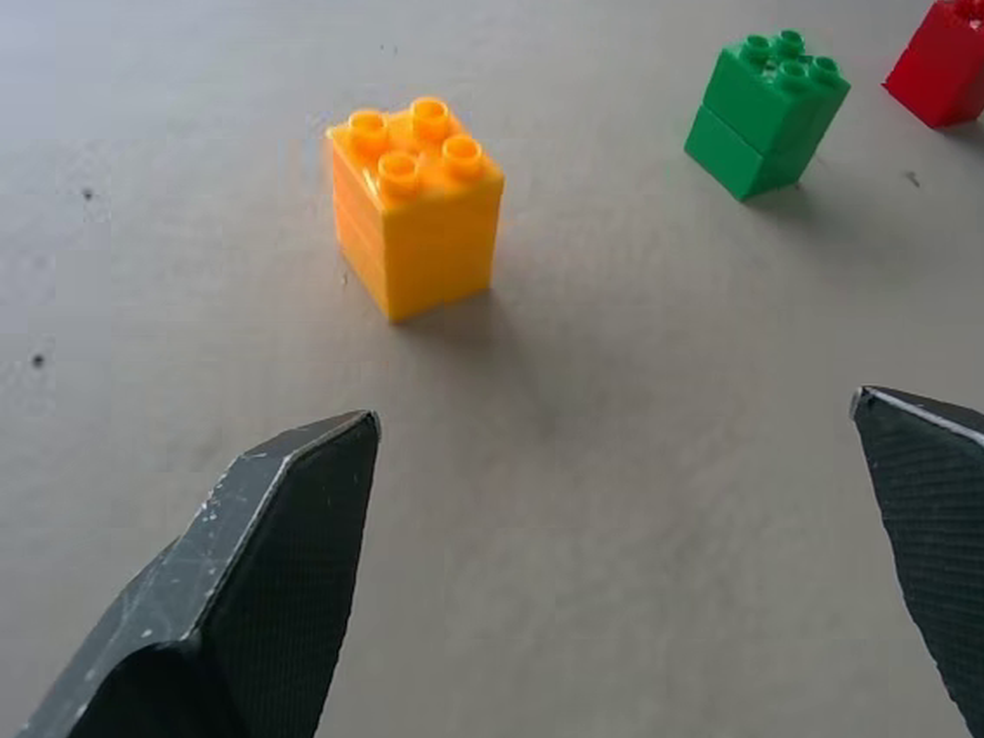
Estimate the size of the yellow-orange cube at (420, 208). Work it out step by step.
Real size ~ 4.4 cm
Endpoints: (400, 112), (441, 302)
Apparent size = sqrt((441 - 400)**2 + (302 - 112)**2) = 194 px
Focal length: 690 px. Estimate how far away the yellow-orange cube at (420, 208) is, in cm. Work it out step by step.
Distance = focal length * real size / apparent size = 690 * 4.4 / 194 = 15.6 cm
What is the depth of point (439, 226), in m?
0.149
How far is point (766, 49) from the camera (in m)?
0.207
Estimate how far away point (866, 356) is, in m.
0.183
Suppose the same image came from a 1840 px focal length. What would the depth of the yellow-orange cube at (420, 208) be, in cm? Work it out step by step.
Distance = focal length * real size / apparent size = 1840 * 4.4 / 194 = 41.7 cm
